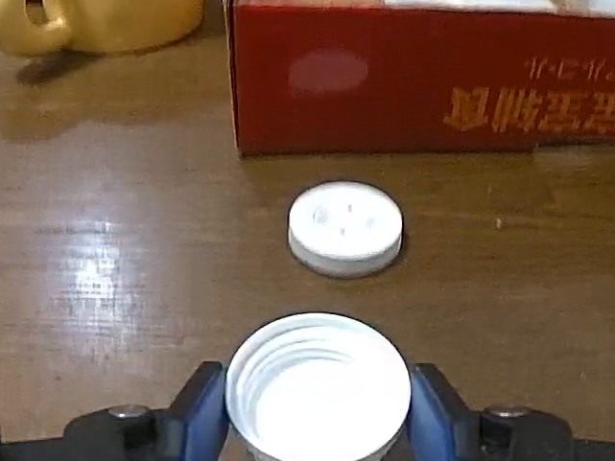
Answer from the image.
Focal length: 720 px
Which of the flat white disc or the white screw cap at [319, 400] has the larger y coordinate if y increases downward in the image?
The white screw cap.

Cropping in from just one edge, from which edge, top or bottom, would the flat white disc survive longer than the white screw cap at [319, 400]?
Bottom.

